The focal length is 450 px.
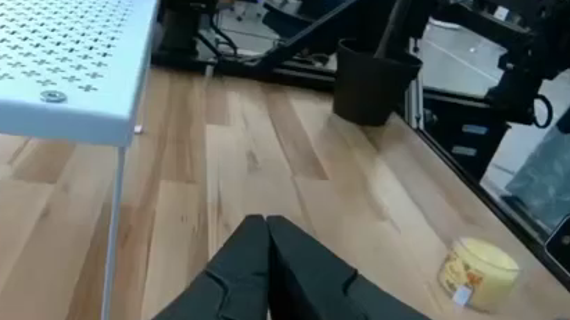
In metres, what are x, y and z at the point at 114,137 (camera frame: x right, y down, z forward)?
(-0.064, -0.008, 0.162)

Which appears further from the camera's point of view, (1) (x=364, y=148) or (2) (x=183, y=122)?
(1) (x=364, y=148)

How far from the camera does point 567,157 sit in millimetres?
1851

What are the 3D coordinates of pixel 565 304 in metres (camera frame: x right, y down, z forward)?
(0.229, 0.120, 0.399)

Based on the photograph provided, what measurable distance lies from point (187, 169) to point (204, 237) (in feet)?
0.345

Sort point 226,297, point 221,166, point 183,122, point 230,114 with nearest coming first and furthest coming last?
point 226,297 < point 221,166 < point 183,122 < point 230,114

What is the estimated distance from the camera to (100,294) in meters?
0.277

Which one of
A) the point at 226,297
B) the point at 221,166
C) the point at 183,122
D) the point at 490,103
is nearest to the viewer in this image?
the point at 226,297

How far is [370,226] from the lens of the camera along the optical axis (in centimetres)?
43.1

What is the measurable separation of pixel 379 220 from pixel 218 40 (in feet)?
1.535

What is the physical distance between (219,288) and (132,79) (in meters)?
0.152

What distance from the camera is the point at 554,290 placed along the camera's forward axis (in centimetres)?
41.4

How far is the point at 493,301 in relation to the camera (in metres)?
0.368

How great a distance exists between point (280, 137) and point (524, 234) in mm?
278

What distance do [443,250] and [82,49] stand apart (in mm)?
350

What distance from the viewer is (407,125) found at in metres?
0.707

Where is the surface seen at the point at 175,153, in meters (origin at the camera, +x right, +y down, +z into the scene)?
(-0.116, -0.007, 0.463)

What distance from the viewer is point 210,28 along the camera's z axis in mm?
765

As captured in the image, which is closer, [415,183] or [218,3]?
[415,183]

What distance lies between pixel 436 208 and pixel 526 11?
1.781 ft

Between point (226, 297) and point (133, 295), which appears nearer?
point (226, 297)

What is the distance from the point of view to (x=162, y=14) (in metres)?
0.701

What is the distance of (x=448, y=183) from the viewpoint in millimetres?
557
